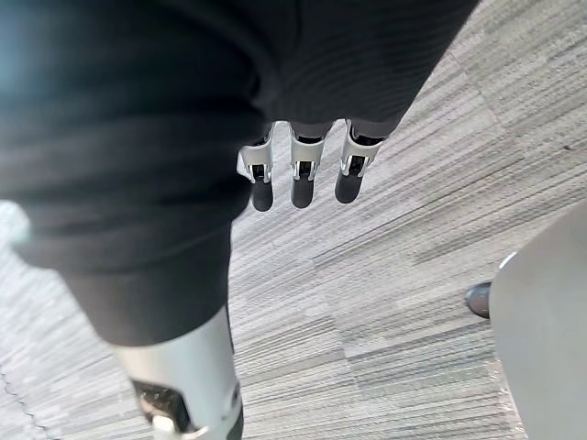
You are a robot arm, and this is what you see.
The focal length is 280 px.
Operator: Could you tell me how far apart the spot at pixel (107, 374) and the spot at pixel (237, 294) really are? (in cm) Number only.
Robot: 76.6
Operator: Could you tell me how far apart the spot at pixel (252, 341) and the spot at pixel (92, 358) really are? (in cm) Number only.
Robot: 90.9
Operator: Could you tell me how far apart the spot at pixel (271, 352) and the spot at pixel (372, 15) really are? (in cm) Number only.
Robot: 73.3
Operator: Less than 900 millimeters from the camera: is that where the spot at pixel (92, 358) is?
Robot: No
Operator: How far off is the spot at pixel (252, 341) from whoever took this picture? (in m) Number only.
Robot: 0.730
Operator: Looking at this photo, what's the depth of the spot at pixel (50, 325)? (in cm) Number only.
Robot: 146.4
